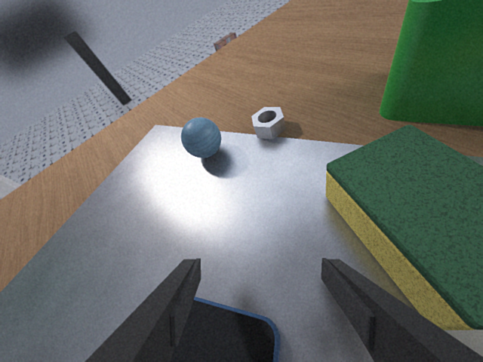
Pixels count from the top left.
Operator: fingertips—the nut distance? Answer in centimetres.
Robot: About 13.9 centimeters.
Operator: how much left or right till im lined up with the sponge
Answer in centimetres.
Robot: Estimate: 7.3 centimeters to the right.
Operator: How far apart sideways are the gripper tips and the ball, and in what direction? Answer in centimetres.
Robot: Best guess: 5.1 centimeters to the left.
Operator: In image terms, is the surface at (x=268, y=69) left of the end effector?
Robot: no
